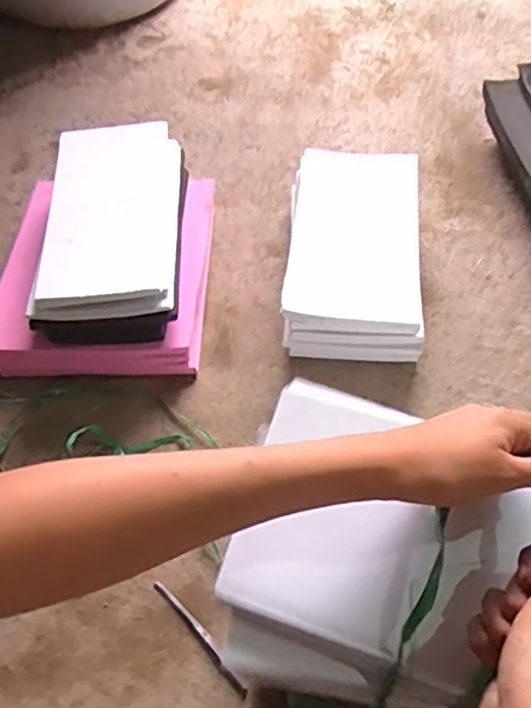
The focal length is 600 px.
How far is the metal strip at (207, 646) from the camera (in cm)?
54.8
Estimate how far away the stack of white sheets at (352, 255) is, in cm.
74.8
